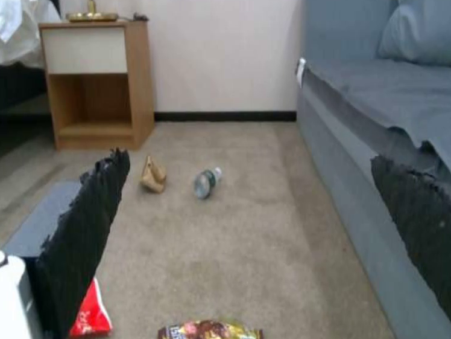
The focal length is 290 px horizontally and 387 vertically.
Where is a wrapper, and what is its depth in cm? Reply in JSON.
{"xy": [210, 334], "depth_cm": 56.9}
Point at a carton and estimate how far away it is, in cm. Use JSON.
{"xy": [91, 317], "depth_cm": 59.9}
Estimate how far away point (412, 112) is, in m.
0.571
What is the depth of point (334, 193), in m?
0.955
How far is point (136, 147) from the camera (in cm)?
140.3
